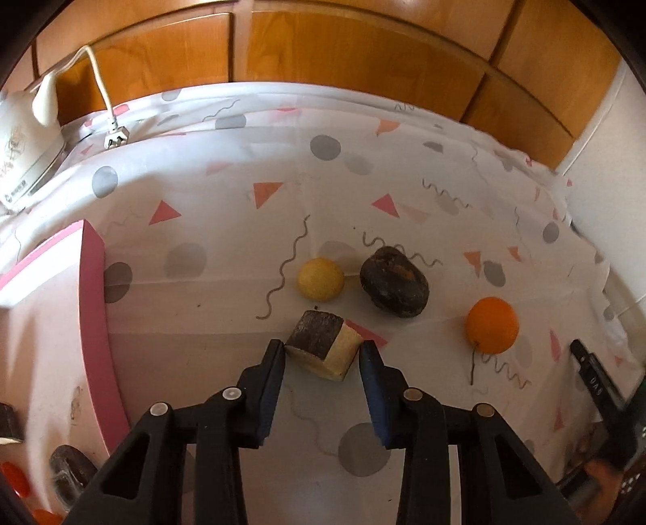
If the orange at (491, 326) were mistakenly moved to exactly where the small yellow fruit at (321, 278) is, would it shift to the left or right?
Answer: left
To drag the orange at (491, 326) toward the middle of the image, which side of it do you hold, right or left?
Answer: left
